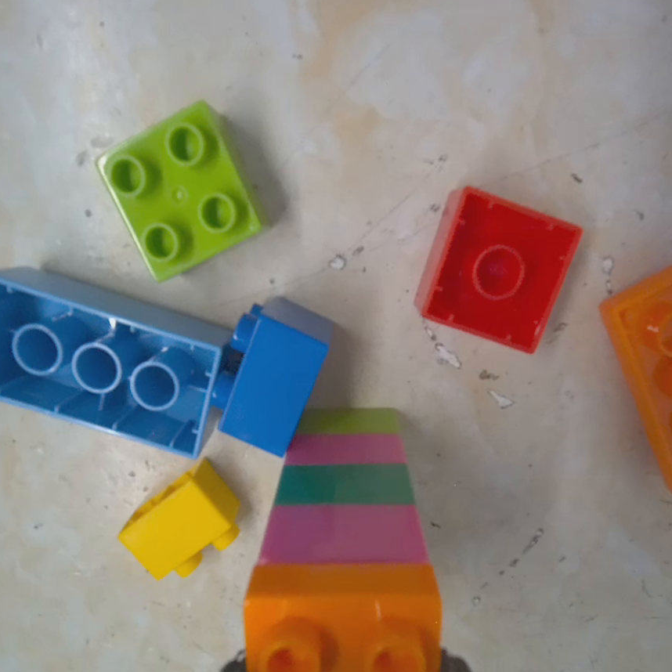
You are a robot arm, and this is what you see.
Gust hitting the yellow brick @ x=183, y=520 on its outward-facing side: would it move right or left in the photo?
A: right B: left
A
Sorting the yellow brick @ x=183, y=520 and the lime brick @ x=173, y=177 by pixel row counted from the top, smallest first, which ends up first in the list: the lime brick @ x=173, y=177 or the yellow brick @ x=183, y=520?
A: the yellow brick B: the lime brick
B
